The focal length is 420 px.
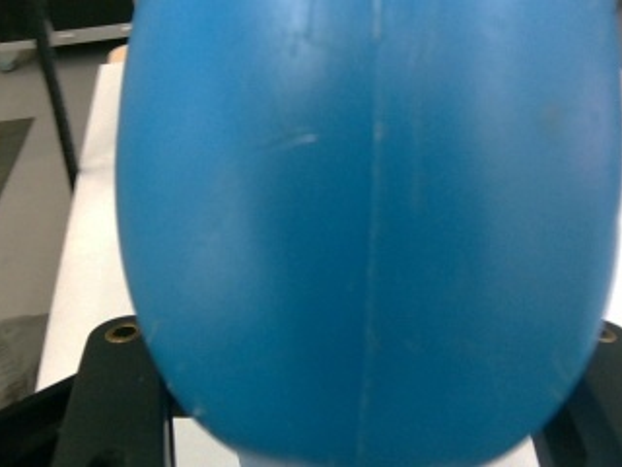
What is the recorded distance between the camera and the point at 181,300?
58mm

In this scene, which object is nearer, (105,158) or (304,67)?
(304,67)

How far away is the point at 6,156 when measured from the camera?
1472 mm

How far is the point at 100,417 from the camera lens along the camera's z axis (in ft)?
0.201

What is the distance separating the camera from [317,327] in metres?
0.055

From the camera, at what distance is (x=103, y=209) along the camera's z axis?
0.347 meters

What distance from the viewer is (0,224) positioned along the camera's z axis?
49.43 inches

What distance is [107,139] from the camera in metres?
0.407

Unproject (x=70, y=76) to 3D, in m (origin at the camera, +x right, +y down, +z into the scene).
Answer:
(-1.075, -0.701, 1.837)

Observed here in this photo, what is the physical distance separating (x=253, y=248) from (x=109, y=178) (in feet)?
1.203

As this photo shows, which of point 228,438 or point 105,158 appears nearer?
point 228,438

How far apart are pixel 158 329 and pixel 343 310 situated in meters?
0.028

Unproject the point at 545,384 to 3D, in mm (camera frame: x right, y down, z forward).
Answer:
(34, 22, 63)

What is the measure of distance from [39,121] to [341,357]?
6.341ft

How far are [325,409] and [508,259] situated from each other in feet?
0.103

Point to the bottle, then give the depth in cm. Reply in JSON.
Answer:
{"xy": [370, 222], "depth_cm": 5.1}

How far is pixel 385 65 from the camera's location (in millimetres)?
48
